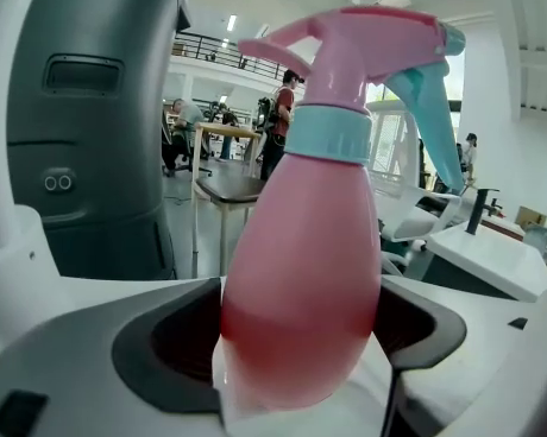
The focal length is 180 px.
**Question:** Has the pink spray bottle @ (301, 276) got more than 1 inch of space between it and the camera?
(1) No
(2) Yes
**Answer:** (2) Yes

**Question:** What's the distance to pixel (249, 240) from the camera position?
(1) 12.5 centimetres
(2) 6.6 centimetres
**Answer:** (2) 6.6 centimetres

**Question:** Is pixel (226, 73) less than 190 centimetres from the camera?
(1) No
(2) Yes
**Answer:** (1) No

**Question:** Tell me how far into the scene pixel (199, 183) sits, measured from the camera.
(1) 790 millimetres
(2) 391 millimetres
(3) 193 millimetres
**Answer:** (1) 790 millimetres

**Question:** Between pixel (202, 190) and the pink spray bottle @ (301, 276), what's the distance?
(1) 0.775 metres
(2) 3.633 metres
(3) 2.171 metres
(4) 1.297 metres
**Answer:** (1) 0.775 metres

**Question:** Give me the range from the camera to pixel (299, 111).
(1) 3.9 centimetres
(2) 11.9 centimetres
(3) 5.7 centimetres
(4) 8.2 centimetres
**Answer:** (3) 5.7 centimetres

